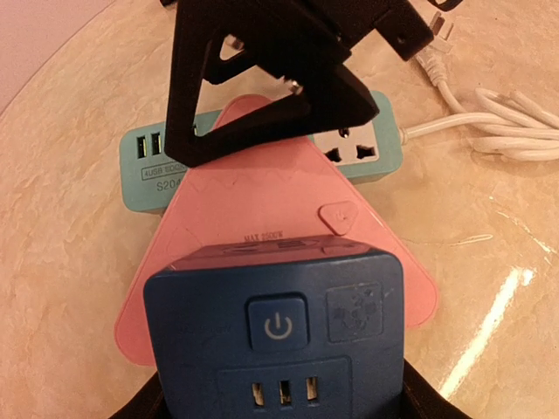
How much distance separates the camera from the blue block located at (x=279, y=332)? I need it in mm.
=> Around 62mm.
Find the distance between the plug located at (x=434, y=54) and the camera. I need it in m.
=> Around 0.204m.
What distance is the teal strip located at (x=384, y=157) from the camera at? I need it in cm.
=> Around 15.7cm.
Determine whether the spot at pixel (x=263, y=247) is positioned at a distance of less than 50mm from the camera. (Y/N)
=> N.
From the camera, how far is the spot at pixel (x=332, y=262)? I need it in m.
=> Around 0.064m.
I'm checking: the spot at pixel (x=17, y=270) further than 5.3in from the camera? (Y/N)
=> Y.
